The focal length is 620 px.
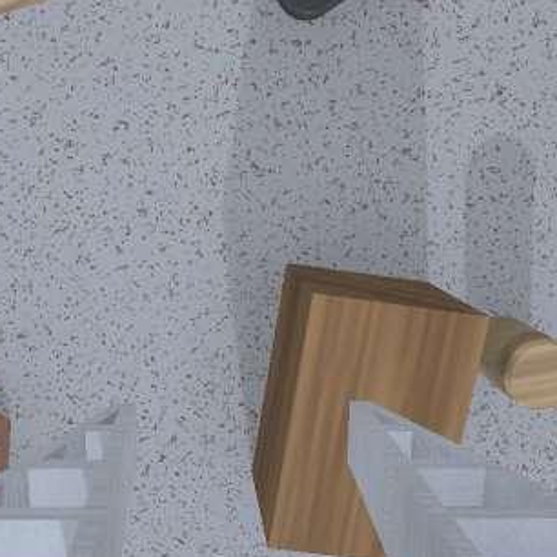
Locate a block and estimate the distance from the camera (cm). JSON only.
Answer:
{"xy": [337, 364], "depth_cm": 17.7}

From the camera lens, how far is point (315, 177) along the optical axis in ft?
0.682

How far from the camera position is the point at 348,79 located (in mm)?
203

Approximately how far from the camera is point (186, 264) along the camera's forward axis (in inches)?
8.17

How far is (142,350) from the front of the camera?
0.212m

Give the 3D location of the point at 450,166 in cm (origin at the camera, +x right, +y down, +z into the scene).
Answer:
(5.6, -3.8, 21.4)

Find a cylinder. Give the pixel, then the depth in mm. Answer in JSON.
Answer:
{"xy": [526, 363], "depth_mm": 202}

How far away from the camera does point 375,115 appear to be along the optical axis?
0.678 feet

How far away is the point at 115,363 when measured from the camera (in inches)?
8.31

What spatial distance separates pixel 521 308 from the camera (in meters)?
0.229

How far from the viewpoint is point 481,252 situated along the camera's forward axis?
22.2 centimetres
